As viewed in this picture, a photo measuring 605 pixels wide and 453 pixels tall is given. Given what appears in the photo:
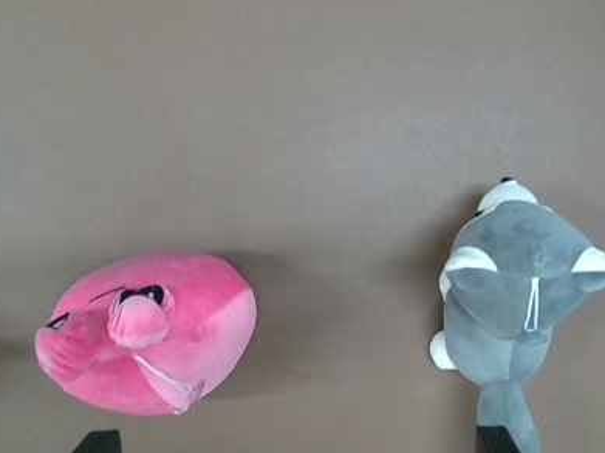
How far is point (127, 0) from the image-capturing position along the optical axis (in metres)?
0.621

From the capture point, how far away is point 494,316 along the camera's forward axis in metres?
0.484

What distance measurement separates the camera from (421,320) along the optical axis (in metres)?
0.620

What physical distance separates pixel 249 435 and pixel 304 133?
323 millimetres

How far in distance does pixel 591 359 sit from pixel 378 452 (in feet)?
0.804

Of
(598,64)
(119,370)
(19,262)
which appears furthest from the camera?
(19,262)

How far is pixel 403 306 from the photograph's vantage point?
0.620 meters

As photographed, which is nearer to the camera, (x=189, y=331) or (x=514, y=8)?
(x=189, y=331)

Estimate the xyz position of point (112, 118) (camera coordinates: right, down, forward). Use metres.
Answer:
(-0.195, -0.112, 0.629)

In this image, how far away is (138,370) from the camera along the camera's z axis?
49.3cm

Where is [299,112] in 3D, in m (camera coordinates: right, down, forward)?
(-0.002, -0.117, 0.615)

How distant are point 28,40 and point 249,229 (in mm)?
300

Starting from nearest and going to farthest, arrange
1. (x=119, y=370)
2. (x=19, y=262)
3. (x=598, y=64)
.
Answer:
(x=119, y=370)
(x=598, y=64)
(x=19, y=262)

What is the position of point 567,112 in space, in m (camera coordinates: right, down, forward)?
(0.272, -0.117, 0.596)

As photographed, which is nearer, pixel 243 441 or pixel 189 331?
pixel 189 331

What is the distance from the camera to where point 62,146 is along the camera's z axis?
635 mm

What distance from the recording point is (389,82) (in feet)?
1.992

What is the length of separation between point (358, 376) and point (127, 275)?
0.860 ft

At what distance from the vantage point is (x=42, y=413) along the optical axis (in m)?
0.654

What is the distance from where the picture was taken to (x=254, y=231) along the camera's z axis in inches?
24.67

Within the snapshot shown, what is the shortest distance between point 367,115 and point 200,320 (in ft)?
0.876

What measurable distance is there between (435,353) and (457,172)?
0.188 metres
